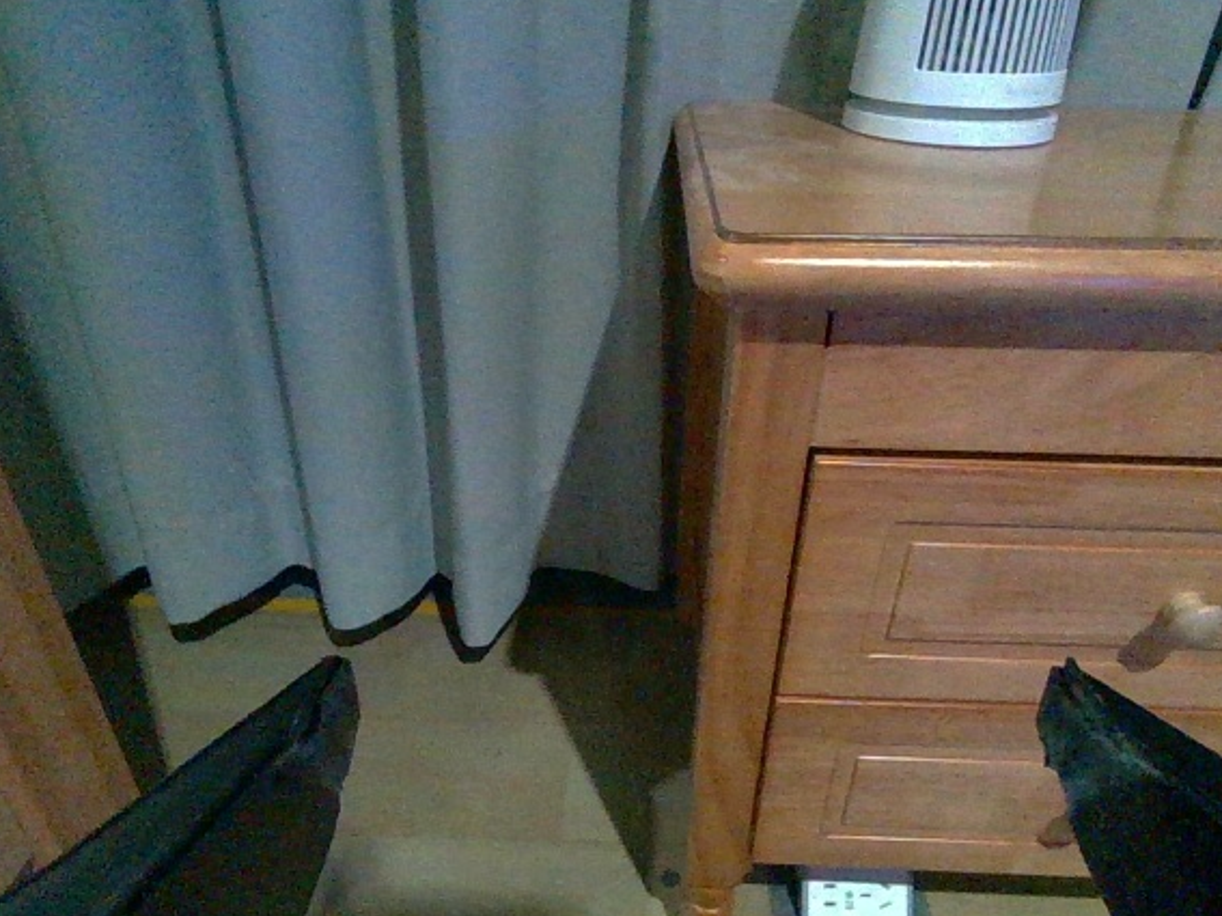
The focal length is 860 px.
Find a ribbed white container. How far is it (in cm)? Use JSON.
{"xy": [960, 65], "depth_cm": 47.8}
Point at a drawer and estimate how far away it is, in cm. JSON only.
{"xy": [951, 576], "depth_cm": 39.5}
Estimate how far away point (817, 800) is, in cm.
48.9
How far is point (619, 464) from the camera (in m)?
0.801
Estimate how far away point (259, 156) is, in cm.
60.5
